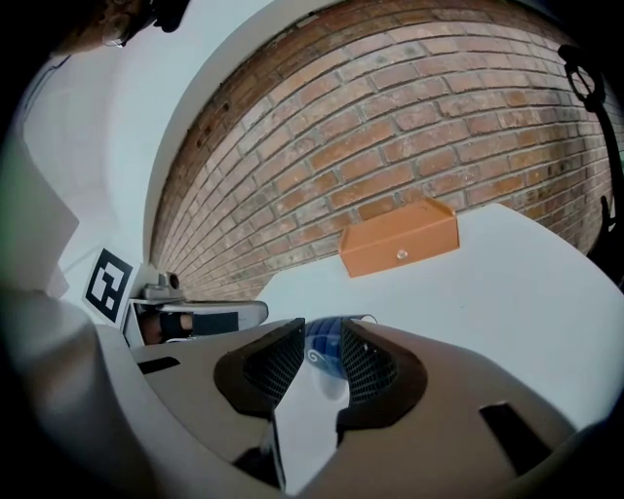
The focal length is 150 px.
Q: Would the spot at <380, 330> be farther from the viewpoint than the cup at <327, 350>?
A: No
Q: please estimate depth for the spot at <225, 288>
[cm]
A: The camera is separated from the spot at <225, 288> by 85.6 cm.
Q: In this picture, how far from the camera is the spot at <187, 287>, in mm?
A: The depth of the spot at <187, 287> is 1169 mm.
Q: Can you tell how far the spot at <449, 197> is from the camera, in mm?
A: The spot at <449, 197> sits 294 mm from the camera.
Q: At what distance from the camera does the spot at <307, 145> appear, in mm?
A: Along the camera's viewing axis, the spot at <307, 145> is 346 mm out.
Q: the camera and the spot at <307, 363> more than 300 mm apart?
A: No
